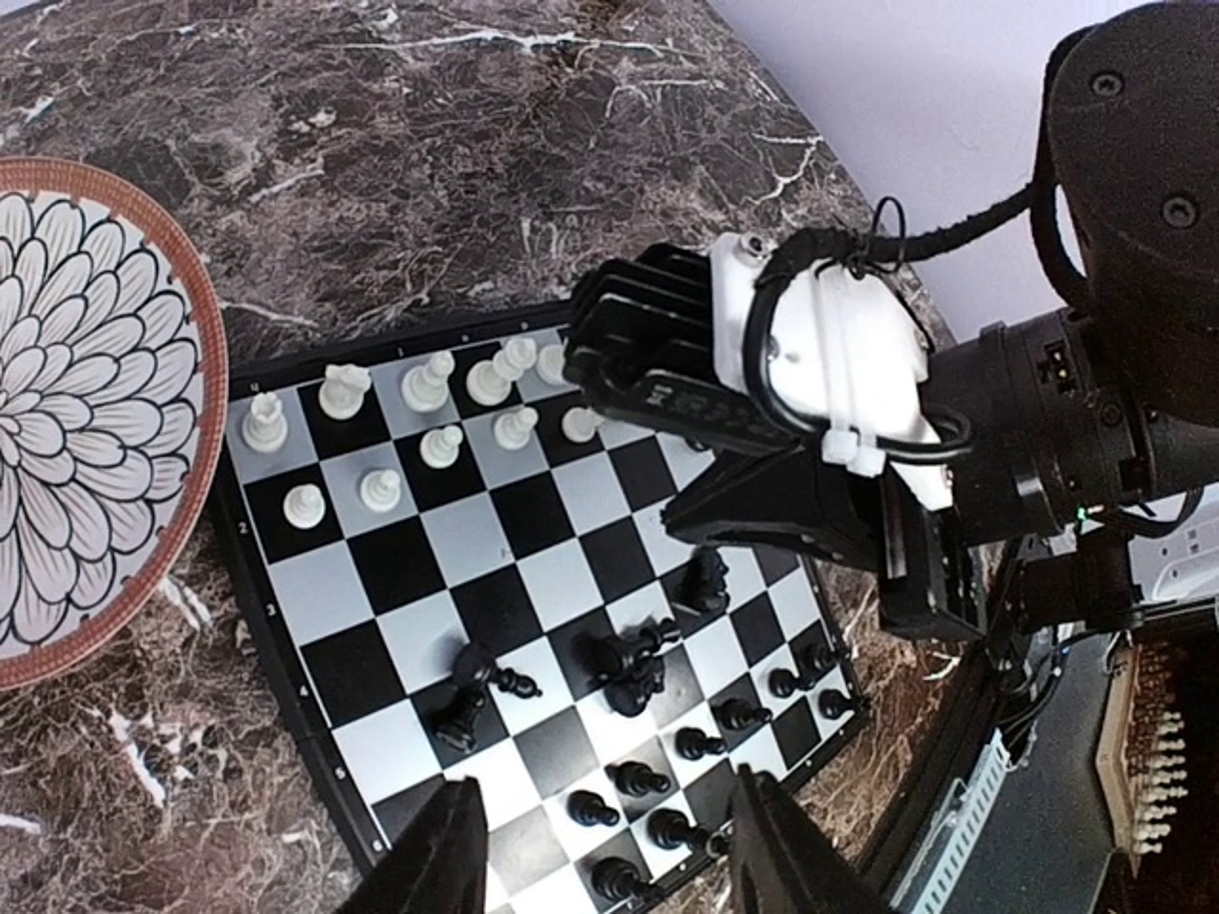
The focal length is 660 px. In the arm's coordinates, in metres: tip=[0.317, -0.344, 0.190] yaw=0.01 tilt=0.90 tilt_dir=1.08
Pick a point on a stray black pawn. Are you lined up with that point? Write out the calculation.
Stray black pawn: pixel (696, 743)
Going straight down, the gripper lands at: (387, 732)
Error right in the image ≈ 0.138 m
Error up in the image ≈ -0.009 m
Image right, in the arm's axes = (cos(yaw), sin(yaw)) = (cos(0.01), sin(0.01)) = (1.000, 0.010)
Image up, in the arm's axes = (-sin(yaw), cos(yaw)) = (-0.010, 1.000)
Move = error right · image right + error up · image up = 0.138 · (1.000, 0.010) + (-0.009) · (-0.010, 1.000) = (0.138, -0.008) m
New position = tip + move = (0.317, -0.344) + (0.138, -0.008) = (0.455, -0.352) m
Distance to move = √(0.138² + (-0.008)²) = 0.138 m
Lined up (within 0.02 m)? 0.138 ≥ 0.02, so no
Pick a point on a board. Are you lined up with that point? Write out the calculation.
Board: pixel (530, 551)
Going straight down, the gripper lands at: (387, 732)
Error right in the image ≈ 0.057 m
Error up in the image ≈ 0.075 m
Image right, in the arm's axes = (cos(yaw), sin(yaw)) = (cos(0.01), sin(0.01)) = (1.000, 0.010)
Image up, in the arm's axes = (-sin(yaw), cos(yaw)) = (-0.010, 1.000)
Move = error right · image right + error up · image up = 0.057 · (1.000, 0.010) + 0.075 · (-0.010, 1.000) = (0.056, 0.076) m
New position = tip + move = (0.317, -0.344) + (0.056, 0.076) = (0.373, -0.268) m
Distance to move = √(0.056² + 0.076²) = 0.094 m
Lined up (within 0.02 m)? 0.094 ≥ 0.02, so no
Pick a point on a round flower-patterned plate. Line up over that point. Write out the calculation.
Round flower-patterned plate: pixel (111, 334)
Going straight down, the gripper lands at: (387, 732)
Error right in the image ≈ -0.130 m
Error up in the image ≈ 0.140 m
Image right, in the arm's axes = (cos(yaw), sin(yaw)) = (cos(0.01), sin(0.01)) = (1.000, 0.010)
Image up, in the arm's axes = (-sin(yaw), cos(yaw)) = (-0.010, 1.000)
Move = error right · image right + error up · image up = -0.130 · (1.000, 0.010) + 0.140 · (-0.010, 1.000) = (-0.131, 0.139) m
New position = tip + move = (0.317, -0.344) + (-0.131, 0.139) = (0.186, -0.205) m
Distance to move = √((-0.131)² + 0.139²) = 0.191 m
Lined up before the move (within 0.02 m)? 0.191 ≥ 0.02, so no
